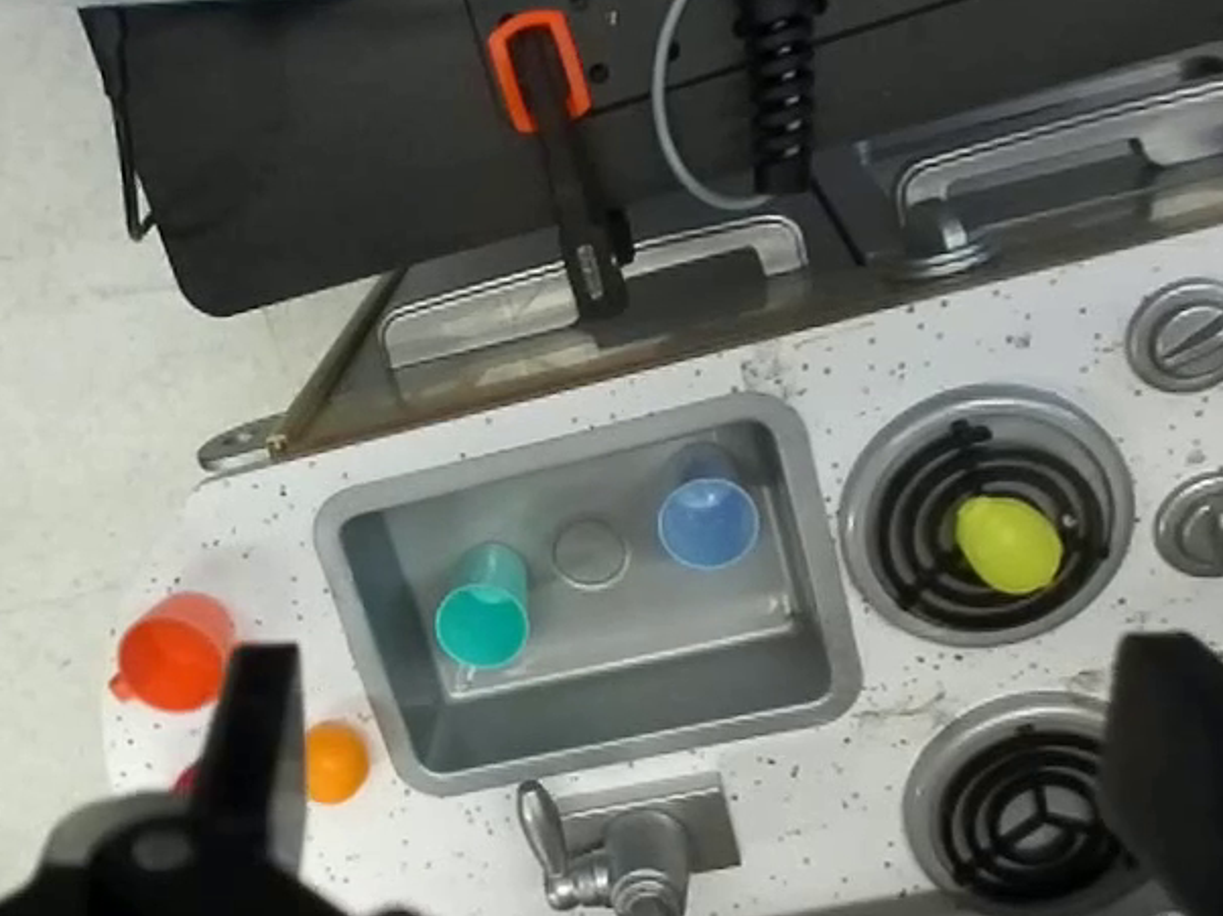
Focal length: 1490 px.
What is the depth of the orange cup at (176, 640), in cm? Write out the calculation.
Real size ≈ 6.3 cm
Edge pixels: (159, 709), (189, 593)
Size in the image = √((189 − 159)² + (709 − 593)²) = 120 px
Depth = focal length × real size ÷ size in the image = 1490 × 6.3 ÷ 120 = 78.2 cm
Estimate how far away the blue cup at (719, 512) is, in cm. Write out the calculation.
Real size ≈ 4.9 cm
Edge pixels: (666, 493), (760, 527)
Size in the image = √((760 − 666)² + (527 − 493)²) = 100 px
Depth = focal length × real size ÷ size in the image = 1490 × 4.9 ÷ 100 = 73.0 cm
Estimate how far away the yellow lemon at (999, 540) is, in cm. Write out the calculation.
Real size ≈ 5.0 cm
Edge pixels: (956, 519), (1057, 569)
Size in the image = √((1057 − 956)² + (569 − 519)²) = 113 px
Depth = focal length × real size ÷ size in the image = 1490 × 5.0 ÷ 113 = 65.9 cm
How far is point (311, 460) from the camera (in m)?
0.76
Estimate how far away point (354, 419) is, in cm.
79.6
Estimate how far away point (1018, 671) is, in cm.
74.1
